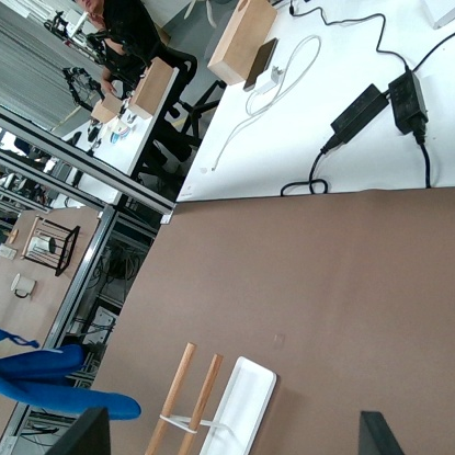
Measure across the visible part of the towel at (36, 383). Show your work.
True size ≈ 6.5 cm
Edge pixels: (32, 405), (45, 349)
Size in pixels = √((45 − 32)² + (405 − 349)²) = 57 px
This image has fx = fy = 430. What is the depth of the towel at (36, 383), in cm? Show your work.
Depth = focal length × true size ÷ size in pixels = 430 × 6.5 ÷ 57 = 49.0 cm
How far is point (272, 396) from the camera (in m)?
0.689
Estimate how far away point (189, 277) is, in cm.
104.8
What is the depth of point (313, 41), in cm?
106.2
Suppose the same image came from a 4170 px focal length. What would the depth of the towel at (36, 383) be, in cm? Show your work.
Depth = focal length × true size ÷ size in pixels = 4170 × 6.5 ÷ 57 = 475.5 cm
